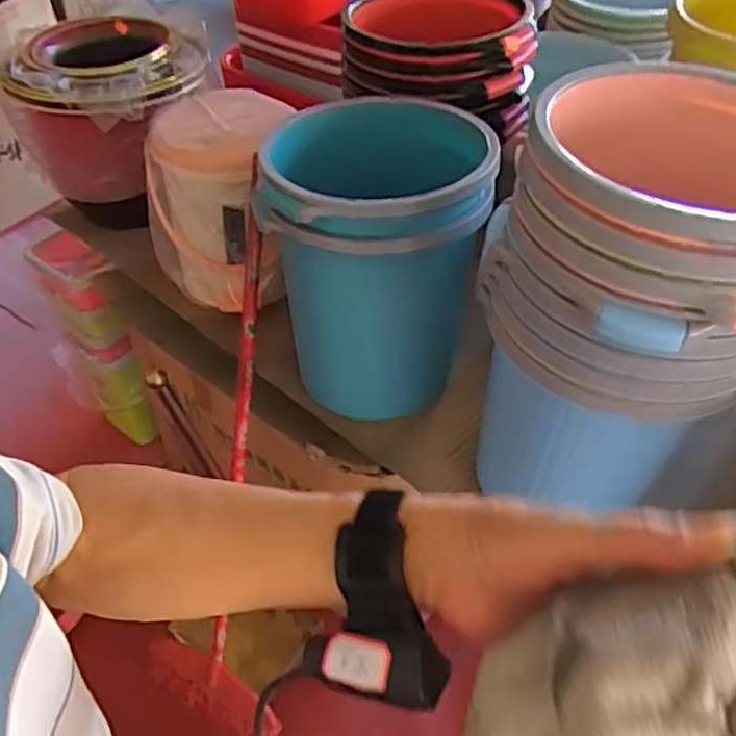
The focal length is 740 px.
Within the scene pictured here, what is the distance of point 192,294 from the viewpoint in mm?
1168

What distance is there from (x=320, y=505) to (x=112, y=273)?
41.61 inches

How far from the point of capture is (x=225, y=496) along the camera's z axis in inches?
15.90

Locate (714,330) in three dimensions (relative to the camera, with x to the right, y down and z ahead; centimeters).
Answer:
(26.5, -2.8, 59.5)

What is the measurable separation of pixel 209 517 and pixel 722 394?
0.481 meters

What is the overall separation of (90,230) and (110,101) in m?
0.301

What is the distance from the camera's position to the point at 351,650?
360 millimetres

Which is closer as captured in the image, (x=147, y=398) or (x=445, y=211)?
(x=445, y=211)

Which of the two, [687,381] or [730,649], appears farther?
[687,381]

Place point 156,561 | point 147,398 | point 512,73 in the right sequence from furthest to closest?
point 147,398
point 512,73
point 156,561

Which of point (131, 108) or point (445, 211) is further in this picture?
point (131, 108)

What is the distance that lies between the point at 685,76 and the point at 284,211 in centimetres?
39.9

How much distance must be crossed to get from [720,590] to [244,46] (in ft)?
4.652

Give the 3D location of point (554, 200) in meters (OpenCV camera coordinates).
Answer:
(0.144, -0.130, 0.599)

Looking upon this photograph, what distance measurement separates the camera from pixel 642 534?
12.13 inches

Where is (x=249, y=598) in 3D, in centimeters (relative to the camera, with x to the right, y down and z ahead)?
(-6.5, 12.5, 39.3)

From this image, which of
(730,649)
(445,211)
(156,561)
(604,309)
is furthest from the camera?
(445,211)

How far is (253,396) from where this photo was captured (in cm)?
110.3

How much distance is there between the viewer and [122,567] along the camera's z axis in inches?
15.42

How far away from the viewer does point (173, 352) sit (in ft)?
4.142

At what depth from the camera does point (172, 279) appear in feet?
3.906

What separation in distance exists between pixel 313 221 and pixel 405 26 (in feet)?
1.608

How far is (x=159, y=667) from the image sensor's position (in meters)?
1.366
